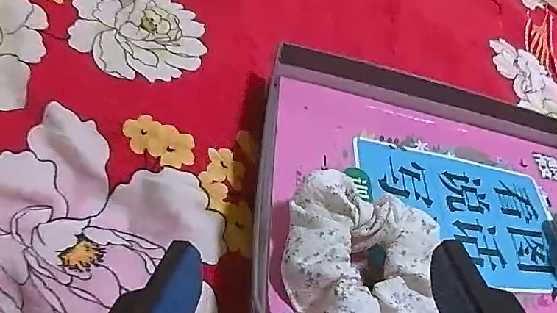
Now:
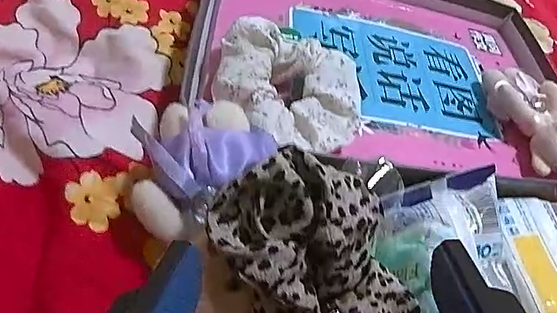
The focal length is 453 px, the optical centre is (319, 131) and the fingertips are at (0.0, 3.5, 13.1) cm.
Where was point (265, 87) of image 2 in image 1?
[348, 273]
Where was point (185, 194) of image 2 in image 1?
out of view
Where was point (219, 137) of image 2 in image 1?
out of view
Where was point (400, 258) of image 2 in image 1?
out of view
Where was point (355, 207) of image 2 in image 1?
out of view
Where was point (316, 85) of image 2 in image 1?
[402, 262]
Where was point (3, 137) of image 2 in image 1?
out of view
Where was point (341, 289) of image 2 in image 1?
out of view
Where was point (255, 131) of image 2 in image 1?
out of view
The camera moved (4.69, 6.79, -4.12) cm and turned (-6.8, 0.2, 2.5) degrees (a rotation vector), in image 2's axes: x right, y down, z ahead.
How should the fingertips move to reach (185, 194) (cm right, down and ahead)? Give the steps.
Match in image 1: out of view, so can't triangulate
Depth by eye ≈ 18.6 cm
Right of the camera ≈ -5.7 cm
Down from the camera ≈ 2.7 cm
From the fingertips = (right, down, depth) - fingertips = (-5.7, 2.7, 18.6) - (0.0, 3.5, 13.1) = (-5.7, -0.8, 5.5) cm
Would closing now pinch that exact spot? no
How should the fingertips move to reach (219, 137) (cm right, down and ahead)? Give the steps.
Match in image 1: out of view, so can't triangulate
Depth by eye ≈ 19.5 cm
Right of the camera = (x - centre x) × depth / focal length = (219 - 319) × 19.5 / 453 = -4.3 cm
Down from the camera = (y - centre y) × depth / focal length = (137 - 131) × 19.5 / 453 = 0.3 cm
From the fingertips = (right, down, depth) - fingertips = (-4.3, 0.3, 19.5) - (0.0, 3.5, 13.1) = (-4.3, -3.2, 6.4) cm
Would closing now pinch that exact spot? no
